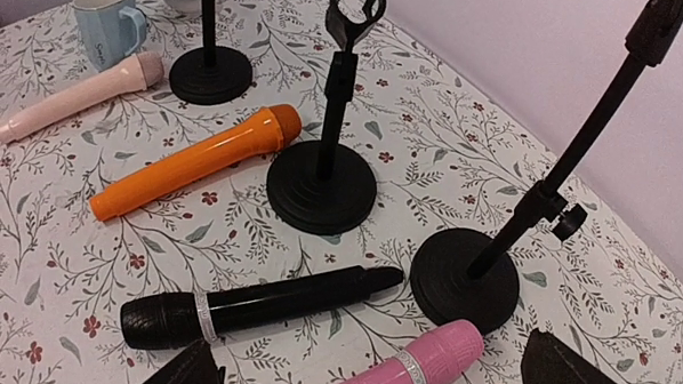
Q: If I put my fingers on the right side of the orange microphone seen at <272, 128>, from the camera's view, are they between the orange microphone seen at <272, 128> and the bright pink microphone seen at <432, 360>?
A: Yes.
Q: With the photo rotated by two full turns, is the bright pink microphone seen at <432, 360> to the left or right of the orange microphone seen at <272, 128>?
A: Right.
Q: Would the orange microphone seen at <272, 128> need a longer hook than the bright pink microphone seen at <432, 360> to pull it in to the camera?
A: Yes.
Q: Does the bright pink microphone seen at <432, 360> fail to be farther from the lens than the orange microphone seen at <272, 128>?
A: Yes.
